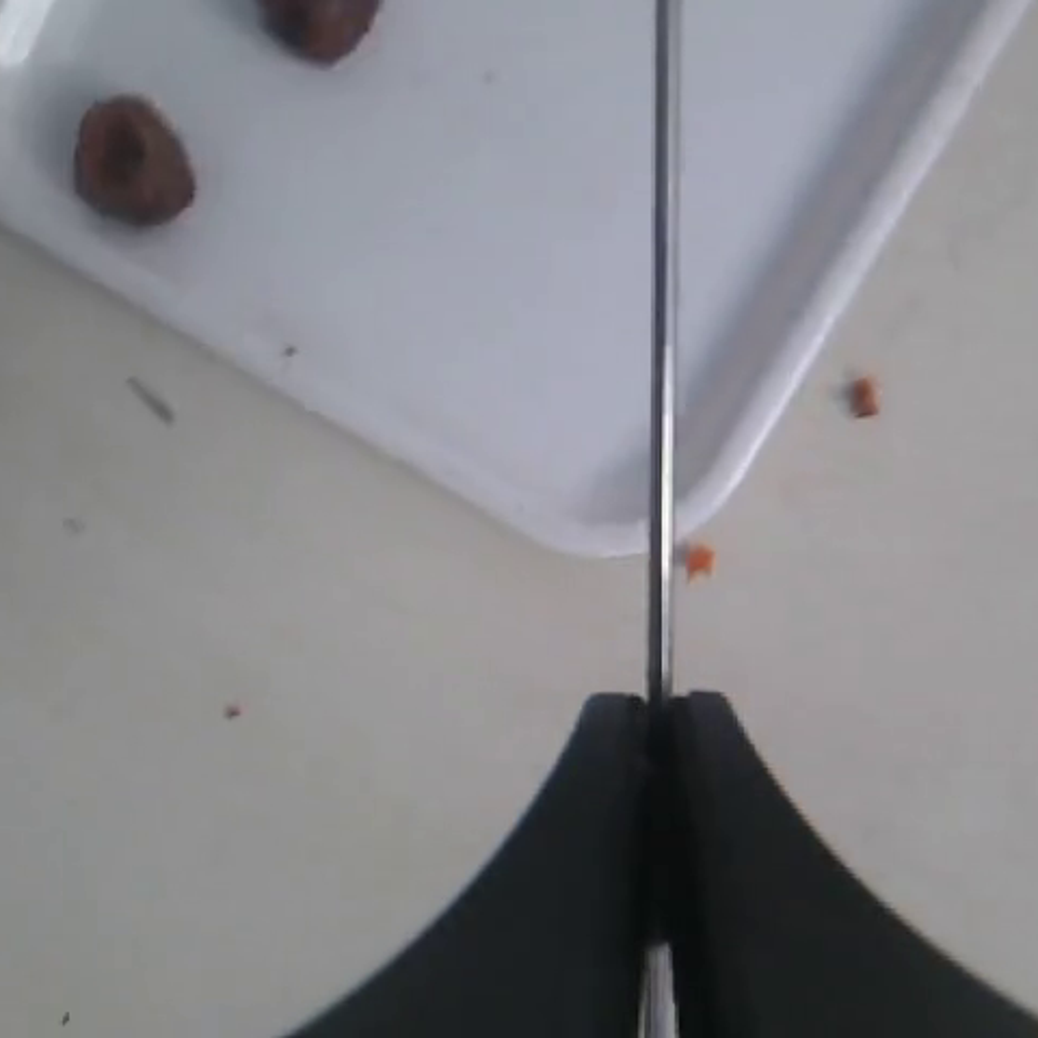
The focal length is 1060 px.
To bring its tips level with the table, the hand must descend 10.5 cm.
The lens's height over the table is 22.5 cm.
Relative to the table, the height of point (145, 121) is 1.6 cm.
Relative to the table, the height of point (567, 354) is 0.0 cm.
